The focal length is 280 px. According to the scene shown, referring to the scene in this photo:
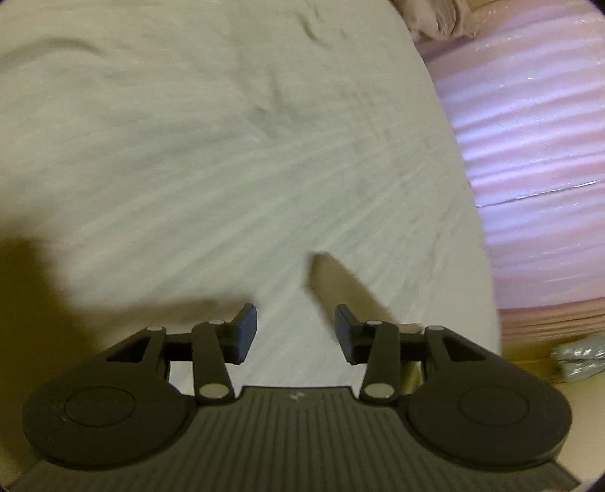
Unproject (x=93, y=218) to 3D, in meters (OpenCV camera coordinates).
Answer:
(-0.118, -0.014, 0.134)

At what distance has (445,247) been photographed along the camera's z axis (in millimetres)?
567

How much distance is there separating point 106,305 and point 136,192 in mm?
72

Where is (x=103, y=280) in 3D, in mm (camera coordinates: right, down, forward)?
(-112, 22, 135)

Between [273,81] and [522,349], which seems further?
[522,349]

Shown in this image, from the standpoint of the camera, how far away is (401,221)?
1.351ft

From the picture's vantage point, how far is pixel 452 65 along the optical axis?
3.502ft

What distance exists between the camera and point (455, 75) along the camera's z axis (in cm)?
108.9

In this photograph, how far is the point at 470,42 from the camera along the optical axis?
36.71 inches

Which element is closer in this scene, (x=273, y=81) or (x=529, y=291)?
(x=273, y=81)

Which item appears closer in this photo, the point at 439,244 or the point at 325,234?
the point at 325,234

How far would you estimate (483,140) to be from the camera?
47.51 inches

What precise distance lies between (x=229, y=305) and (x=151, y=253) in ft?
0.22

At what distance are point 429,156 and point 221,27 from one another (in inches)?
20.55

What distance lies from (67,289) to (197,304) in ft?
0.29

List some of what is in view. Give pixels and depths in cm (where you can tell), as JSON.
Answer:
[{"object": "bedspread", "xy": [226, 151], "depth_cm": 20.6}, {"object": "garment", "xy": [340, 283]}]

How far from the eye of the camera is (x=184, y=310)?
171 mm

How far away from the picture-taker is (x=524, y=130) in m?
1.03
